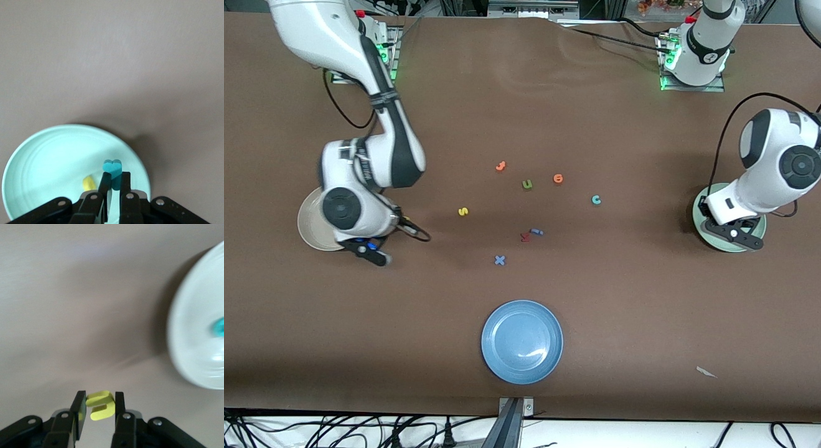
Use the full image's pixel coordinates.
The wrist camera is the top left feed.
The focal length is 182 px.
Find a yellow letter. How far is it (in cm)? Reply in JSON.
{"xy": [88, 183], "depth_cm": 24.9}
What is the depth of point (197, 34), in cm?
22.9
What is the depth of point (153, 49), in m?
0.232
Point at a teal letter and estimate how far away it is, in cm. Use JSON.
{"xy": [112, 167], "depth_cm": 16.0}
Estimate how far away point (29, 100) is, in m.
0.244
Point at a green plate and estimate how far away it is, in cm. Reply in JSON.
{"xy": [42, 159], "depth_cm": 25.2}
